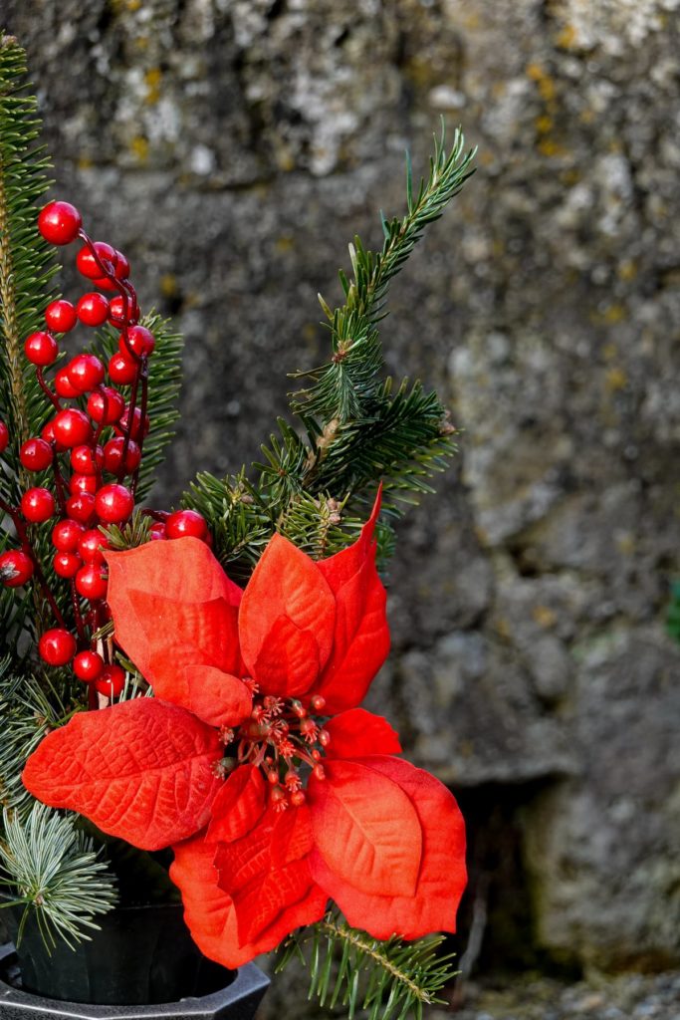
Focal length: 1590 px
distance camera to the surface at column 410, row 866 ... 604 millimeters
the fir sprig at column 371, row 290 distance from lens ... 674 millimeters
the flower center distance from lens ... 617 millimeters
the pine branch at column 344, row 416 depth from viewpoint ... 666 millimeters
